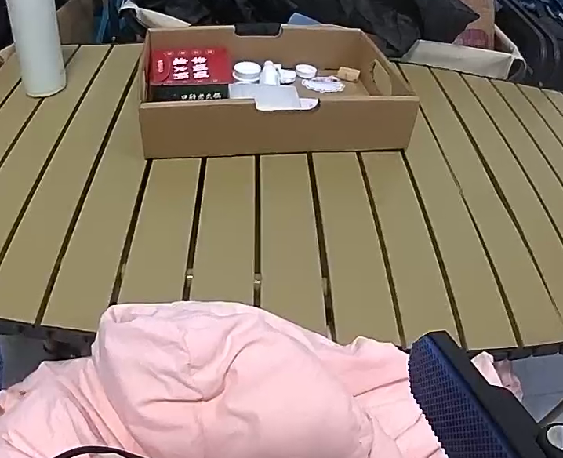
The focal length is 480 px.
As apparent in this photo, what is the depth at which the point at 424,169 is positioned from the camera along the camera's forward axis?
553 millimetres

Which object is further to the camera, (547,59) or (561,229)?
(547,59)

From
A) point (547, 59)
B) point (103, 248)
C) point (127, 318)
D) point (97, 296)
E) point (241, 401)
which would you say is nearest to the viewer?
point (241, 401)

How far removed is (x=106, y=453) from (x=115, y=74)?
548 millimetres

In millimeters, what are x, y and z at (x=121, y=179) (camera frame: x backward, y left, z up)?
(-481, 165, 50)

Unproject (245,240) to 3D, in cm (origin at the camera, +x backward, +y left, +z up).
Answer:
(-44.3, 3.2, -1.0)

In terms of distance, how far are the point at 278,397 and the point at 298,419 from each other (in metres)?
0.017

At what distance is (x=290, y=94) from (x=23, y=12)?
34.9 cm

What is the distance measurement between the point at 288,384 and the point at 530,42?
0.857 m

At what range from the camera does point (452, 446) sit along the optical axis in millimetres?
88

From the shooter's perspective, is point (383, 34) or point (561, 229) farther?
point (383, 34)

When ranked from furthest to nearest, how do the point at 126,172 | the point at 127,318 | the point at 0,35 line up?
the point at 0,35 > the point at 126,172 > the point at 127,318

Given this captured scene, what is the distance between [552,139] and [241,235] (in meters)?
0.521

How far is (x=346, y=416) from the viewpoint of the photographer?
250 millimetres

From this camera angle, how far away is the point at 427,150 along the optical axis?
0.582 m

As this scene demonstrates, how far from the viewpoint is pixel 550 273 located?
45.5 cm

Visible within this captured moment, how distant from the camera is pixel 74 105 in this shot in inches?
22.61

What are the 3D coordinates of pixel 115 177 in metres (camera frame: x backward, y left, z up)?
(-0.482, 0.172, 0.053)

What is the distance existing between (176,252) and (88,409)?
0.183 m

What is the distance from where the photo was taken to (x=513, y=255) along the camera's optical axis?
46.8cm

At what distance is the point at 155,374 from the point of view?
0.261 m

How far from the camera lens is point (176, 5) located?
0.809 metres

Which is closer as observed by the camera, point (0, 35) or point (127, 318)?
point (127, 318)
